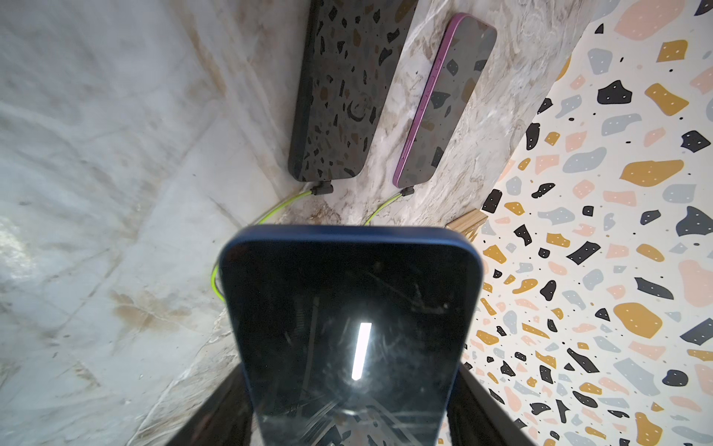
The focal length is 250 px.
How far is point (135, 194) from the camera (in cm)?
13.0
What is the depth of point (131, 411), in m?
0.223
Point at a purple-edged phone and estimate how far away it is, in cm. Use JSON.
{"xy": [469, 39], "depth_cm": 20.8}
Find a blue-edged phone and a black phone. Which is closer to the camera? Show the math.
Blue-edged phone: at (380, 349), depth: about 7.6 cm
Black phone: at (357, 33), depth: about 14.8 cm
Depths: 7.6 < 14.8
Closer to the camera: blue-edged phone
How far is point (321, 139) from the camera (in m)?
0.177
